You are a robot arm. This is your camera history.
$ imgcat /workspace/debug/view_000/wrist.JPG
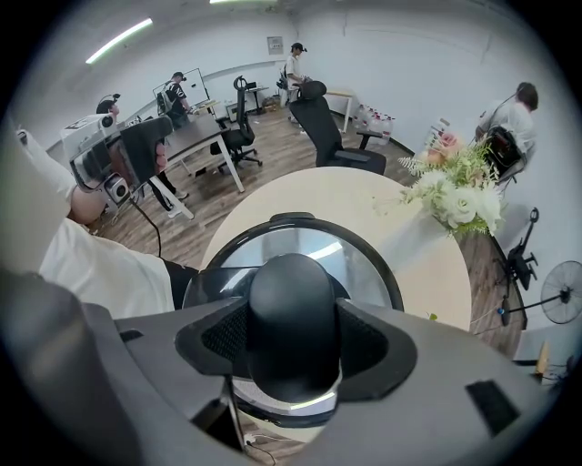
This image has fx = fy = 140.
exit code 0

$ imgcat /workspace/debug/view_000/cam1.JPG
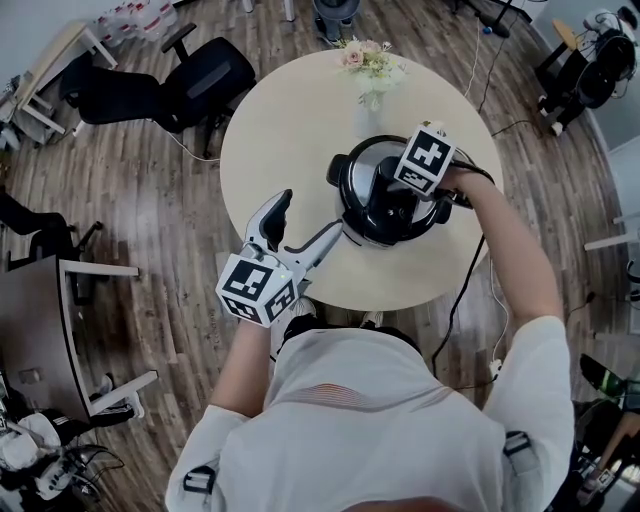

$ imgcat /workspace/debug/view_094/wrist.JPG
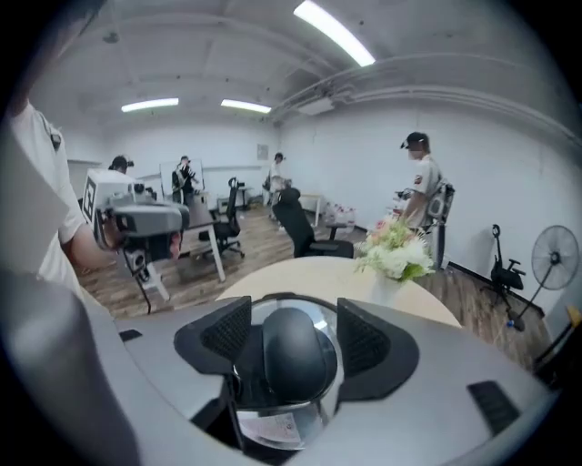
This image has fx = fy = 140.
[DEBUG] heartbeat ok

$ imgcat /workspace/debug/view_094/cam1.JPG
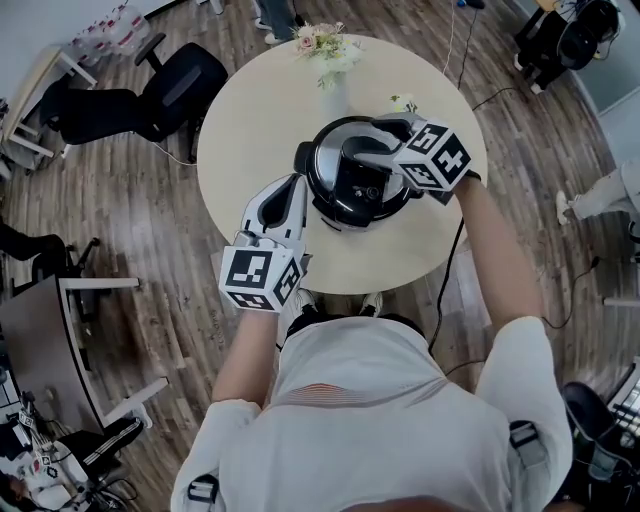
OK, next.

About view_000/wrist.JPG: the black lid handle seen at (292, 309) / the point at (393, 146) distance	3.2 m
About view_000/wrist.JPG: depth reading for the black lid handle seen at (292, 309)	0.1 m
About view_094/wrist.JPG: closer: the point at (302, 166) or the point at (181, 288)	The point at (181, 288)
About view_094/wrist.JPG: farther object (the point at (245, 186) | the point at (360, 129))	The point at (245, 186)
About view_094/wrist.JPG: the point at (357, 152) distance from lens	2.7 m
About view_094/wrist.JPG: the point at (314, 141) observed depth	3.5 m
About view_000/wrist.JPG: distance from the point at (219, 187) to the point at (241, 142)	0.7 m
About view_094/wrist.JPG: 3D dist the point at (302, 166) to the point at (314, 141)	0.8 m
